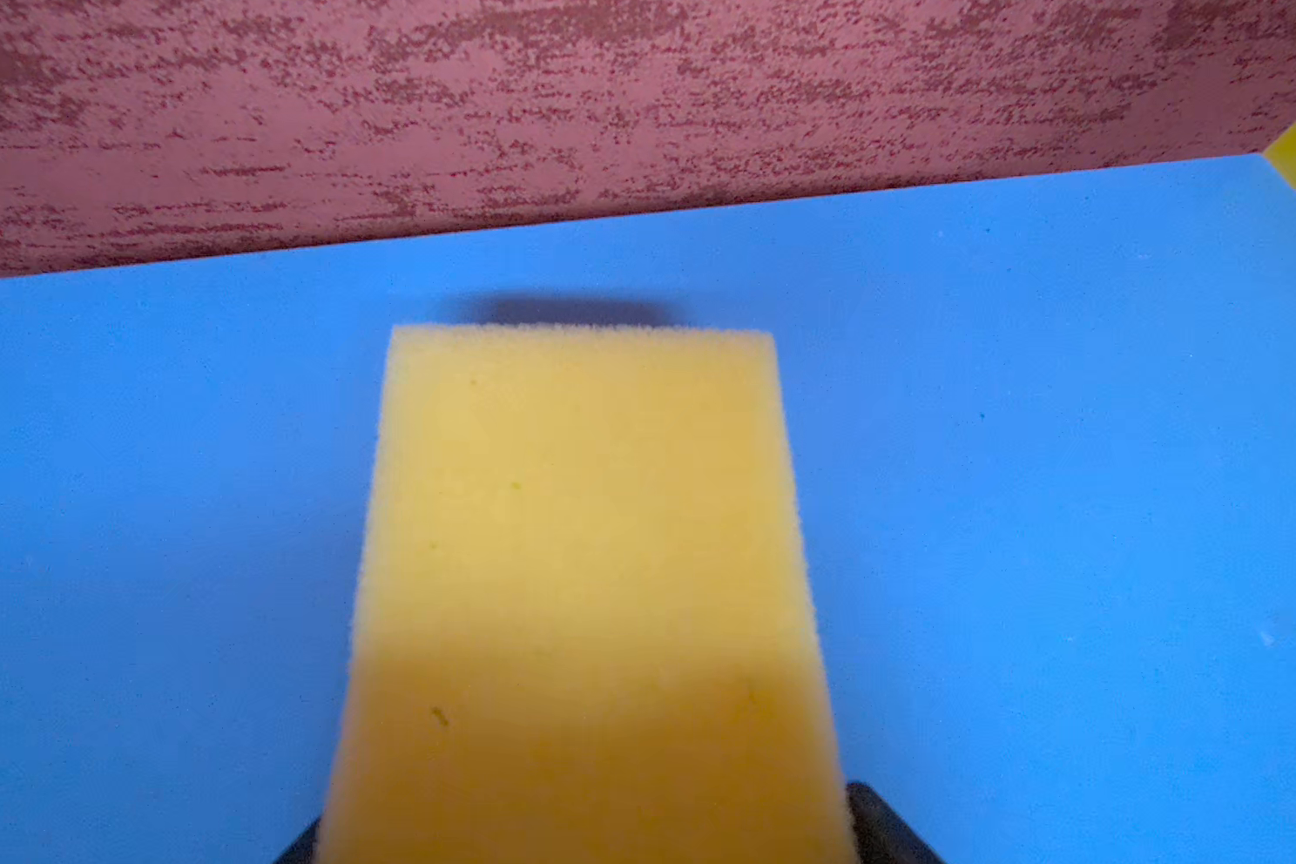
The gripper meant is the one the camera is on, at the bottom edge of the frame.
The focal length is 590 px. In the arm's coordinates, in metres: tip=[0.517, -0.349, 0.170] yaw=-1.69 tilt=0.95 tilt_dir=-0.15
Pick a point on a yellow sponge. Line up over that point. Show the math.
Yellow sponge: at (580, 555)
Where the gripper would land: (598, 825)
Gap right in the image ~ -0.004 m
Gap up in the image ~ 0.035 m
Image right, in the arm's axes = (cos(yaw), sin(yaw)) = (cos(-1.69), sin(-1.69)) = (-0.119, -0.993)
Image up, in the arm's axes = (-sin(yaw), cos(yaw)) = (0.993, -0.119)
Move = gap right * image right + gap up * image up = -0.004 * (-0.119, -0.993) + 0.035 * (0.993, -0.119) = (0.035, 0.000) m
Goal = tip + move = (0.517, -0.349) + (0.035, 0.000) = (0.552, -0.349) m
Distance to move = sqrt(0.035**2 + 0.000**2) = 0.035 m
Lined up to begin with (within 0.02 m)? 0.035 >= 0.02, so no
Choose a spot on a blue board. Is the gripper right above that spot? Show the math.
Blue board: at (44, 555)
Where the gripper would land: (598, 825)
Gap right in the image ~ -0.111 m
Gap up in the image ~ 0.045 m
Image right, in the arm's axes = (cos(yaw), sin(yaw)) = (cos(-1.69), sin(-1.69)) = (-0.119, -0.993)
Image up, in the arm's axes = (-sin(yaw), cos(yaw)) = (0.993, -0.119)
Move = gap right * image right + gap up * image up = -0.111 * (-0.119, -0.993) + 0.045 * (0.993, -0.119) = (0.058, 0.105) m
Goal = tip + move = (0.517, -0.349) + (0.058, 0.105) = (0.575, -0.244) m
Distance to move = sqrt(0.058**2 + 0.105**2) = 0.120 m
Lined up (within 0.02 m)? 0.120 >= 0.02, so no
